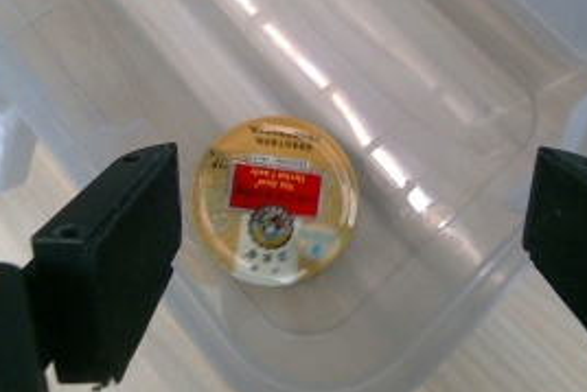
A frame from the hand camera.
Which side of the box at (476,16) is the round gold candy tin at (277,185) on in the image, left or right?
left
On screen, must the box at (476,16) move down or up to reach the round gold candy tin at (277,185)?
down
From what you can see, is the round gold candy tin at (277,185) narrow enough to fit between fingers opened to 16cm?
yep
